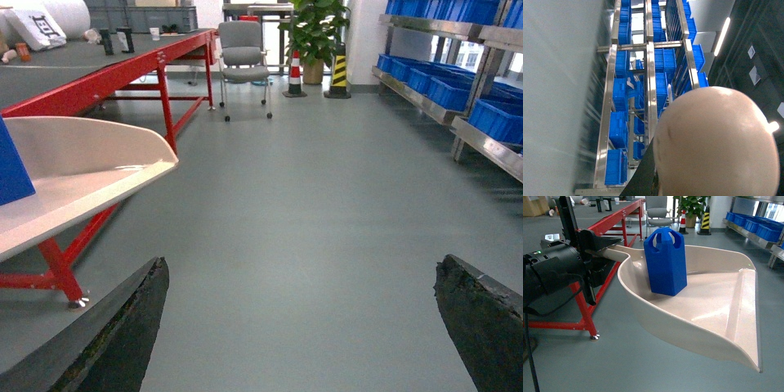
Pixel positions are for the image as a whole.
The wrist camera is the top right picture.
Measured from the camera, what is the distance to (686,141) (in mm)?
68

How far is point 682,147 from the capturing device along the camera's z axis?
0.069m

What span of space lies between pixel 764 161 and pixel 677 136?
3.6cm

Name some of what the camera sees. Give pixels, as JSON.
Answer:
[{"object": "tray", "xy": [702, 80]}]

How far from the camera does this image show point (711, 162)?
63 mm

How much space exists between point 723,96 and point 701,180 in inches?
1.49

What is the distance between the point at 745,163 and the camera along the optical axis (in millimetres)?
64

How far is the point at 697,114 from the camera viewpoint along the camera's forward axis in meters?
0.072

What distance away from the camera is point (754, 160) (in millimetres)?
65

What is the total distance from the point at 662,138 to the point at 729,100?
35 mm

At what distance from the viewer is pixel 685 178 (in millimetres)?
67

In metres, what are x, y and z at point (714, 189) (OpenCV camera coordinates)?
(0.023, 0.036, 0.065)

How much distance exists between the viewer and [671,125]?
0.074m

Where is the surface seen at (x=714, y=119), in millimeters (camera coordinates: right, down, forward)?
(24, 8, 68)
